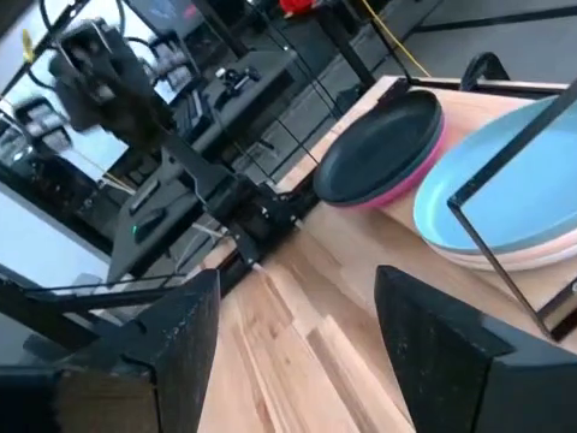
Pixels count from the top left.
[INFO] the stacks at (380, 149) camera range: 53.0 centimeters
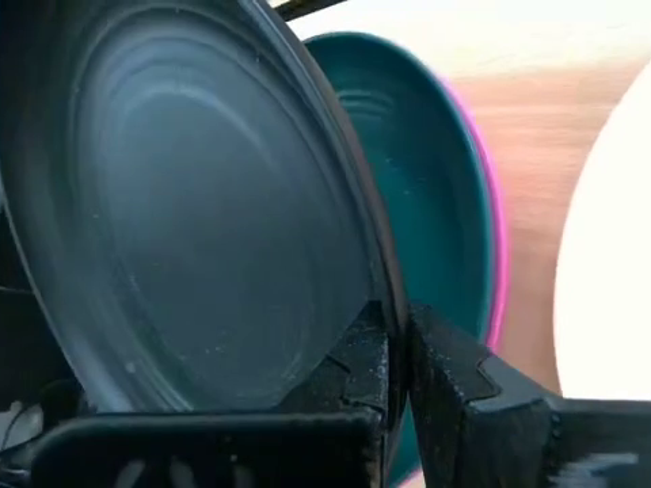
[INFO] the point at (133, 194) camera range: 16.5 centimeters
